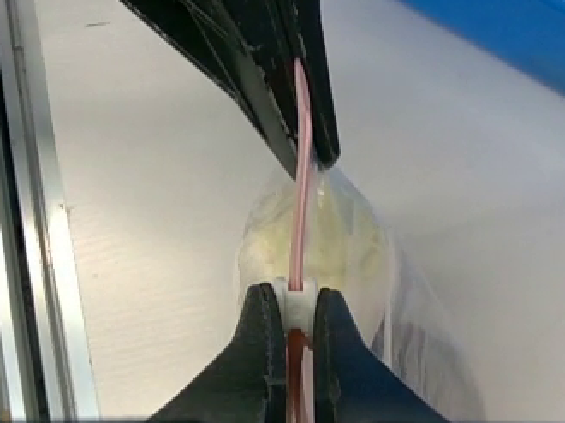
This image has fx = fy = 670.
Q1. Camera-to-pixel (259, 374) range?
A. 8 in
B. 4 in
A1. B

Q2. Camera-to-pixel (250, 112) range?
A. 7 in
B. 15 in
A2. A

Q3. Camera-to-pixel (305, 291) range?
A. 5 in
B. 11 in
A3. A

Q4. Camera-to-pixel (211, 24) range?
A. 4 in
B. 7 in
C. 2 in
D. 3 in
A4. B

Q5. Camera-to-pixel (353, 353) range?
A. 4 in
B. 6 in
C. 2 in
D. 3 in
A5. A

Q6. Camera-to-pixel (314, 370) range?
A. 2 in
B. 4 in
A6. B

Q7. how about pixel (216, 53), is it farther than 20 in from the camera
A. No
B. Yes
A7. A

